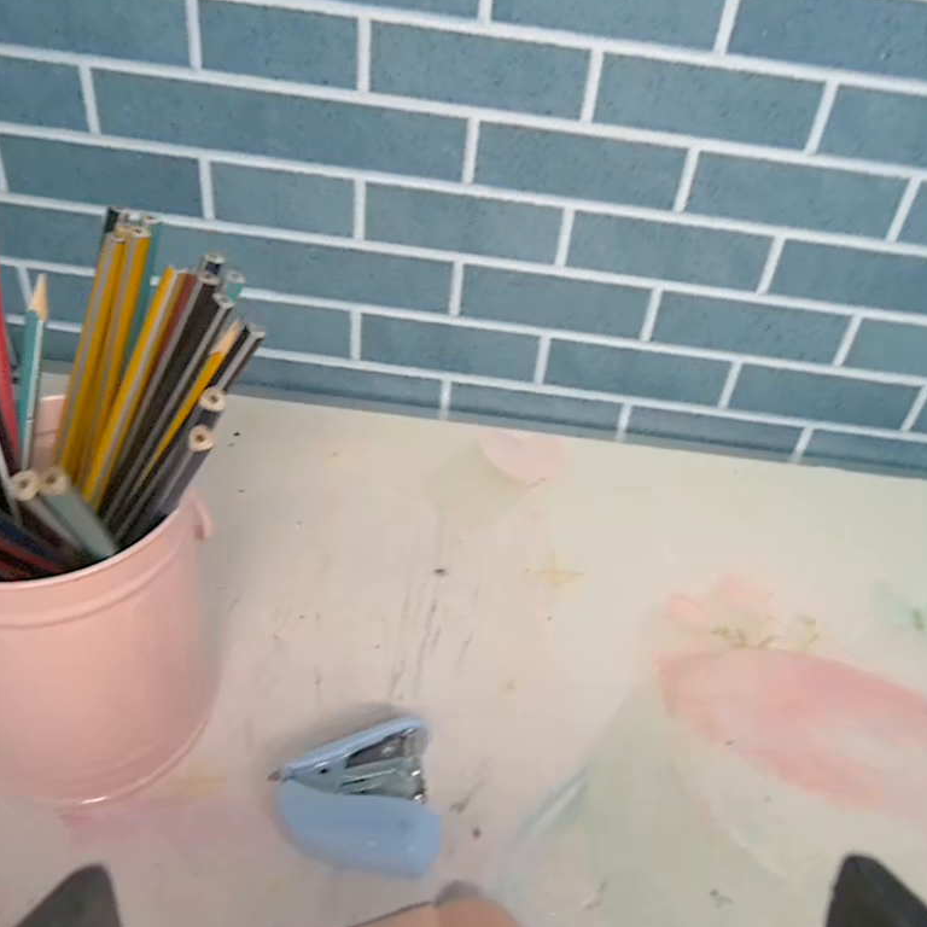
0.079 m wide hole, the small blue stapler pass or not
(Y/N)
Answer: Y
